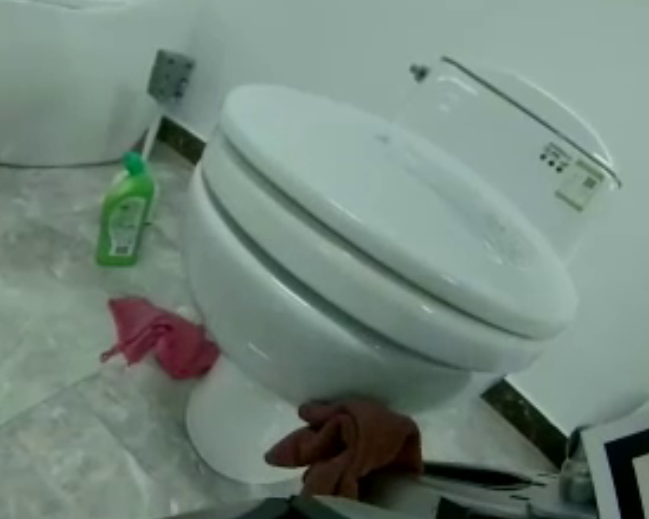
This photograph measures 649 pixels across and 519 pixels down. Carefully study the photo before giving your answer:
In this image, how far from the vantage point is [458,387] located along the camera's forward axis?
193mm

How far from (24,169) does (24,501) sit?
0.83m

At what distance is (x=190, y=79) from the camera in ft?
3.90

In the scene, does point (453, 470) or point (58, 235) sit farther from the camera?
point (58, 235)

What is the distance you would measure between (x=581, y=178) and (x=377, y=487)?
0.58 meters

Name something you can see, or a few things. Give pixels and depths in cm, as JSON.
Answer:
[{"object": "green bottle", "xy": [124, 212], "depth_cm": 60.7}, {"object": "cloth", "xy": [347, 449], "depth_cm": 16.7}, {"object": "pink rag", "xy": [157, 340], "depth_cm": 55.8}]

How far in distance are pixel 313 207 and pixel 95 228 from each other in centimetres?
76.3

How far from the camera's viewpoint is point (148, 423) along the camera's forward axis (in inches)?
17.58

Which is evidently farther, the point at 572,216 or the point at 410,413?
the point at 572,216

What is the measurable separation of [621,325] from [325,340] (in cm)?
102.4

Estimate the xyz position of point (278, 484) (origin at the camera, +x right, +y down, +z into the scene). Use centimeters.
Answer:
(-6.6, 34.0, 47.3)

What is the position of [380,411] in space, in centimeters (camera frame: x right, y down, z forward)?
(3.1, 8.1, 18.1)

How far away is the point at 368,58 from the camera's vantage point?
3.106ft

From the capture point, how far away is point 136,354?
0.52 m

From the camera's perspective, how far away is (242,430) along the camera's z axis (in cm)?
41.7

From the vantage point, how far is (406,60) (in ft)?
2.98

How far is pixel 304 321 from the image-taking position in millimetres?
167

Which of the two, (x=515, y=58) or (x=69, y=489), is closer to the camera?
(x=69, y=489)
